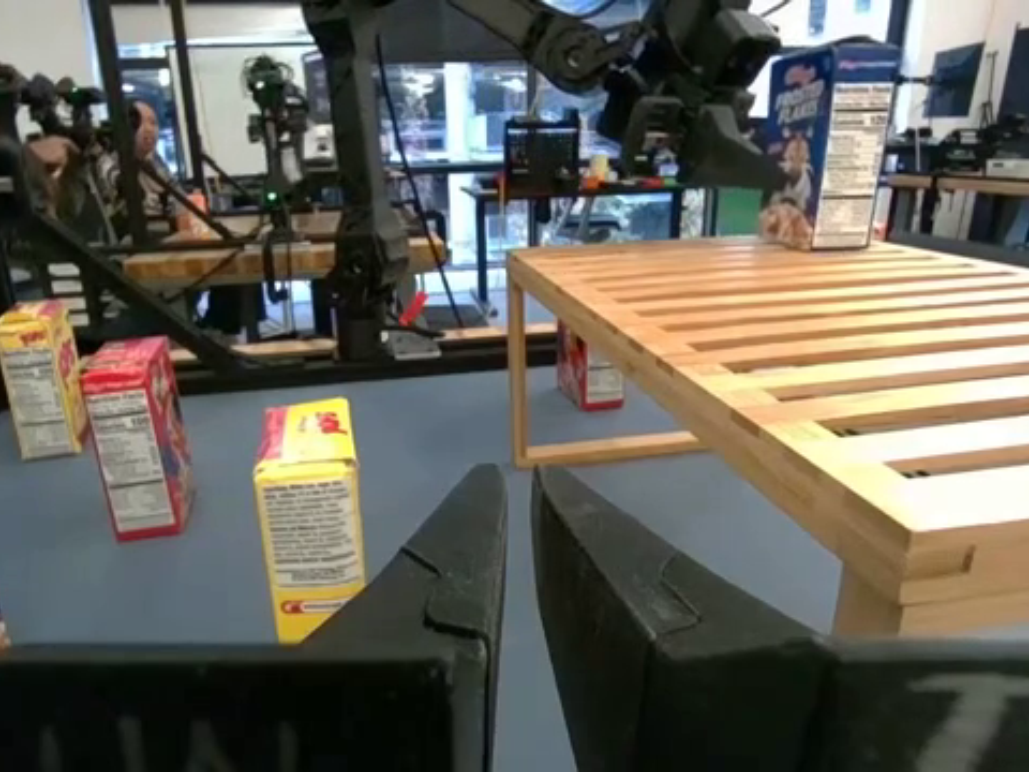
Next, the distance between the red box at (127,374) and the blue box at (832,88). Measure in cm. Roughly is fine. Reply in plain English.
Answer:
About 47 cm, straight-line.
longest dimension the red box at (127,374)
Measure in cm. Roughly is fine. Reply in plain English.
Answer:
About 13 cm.
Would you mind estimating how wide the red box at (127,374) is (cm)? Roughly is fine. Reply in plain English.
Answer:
6 cm or so.
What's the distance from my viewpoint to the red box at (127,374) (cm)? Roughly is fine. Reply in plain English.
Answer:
Roughly 43 cm.
